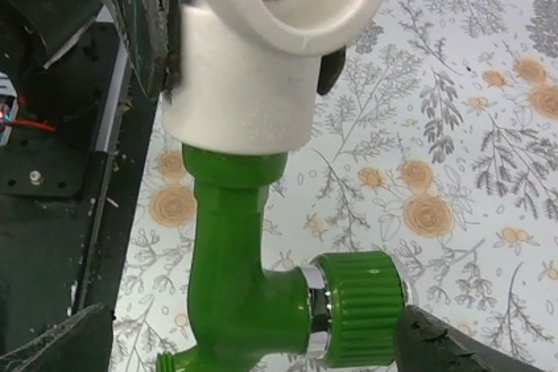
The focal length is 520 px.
Query: If you convert top-origin pixel y to y-up coordinates using y' = height - y, which has the larger y', the short white elbow fitting @ x=271, y=5 or the green faucet @ x=333, y=309?
A. the green faucet
B. the short white elbow fitting
Result: B
Query: Would it be correct to say the green faucet @ x=333, y=309 sits farther from the lens than the short white elbow fitting @ x=271, y=5?
A. no
B. yes
Result: B
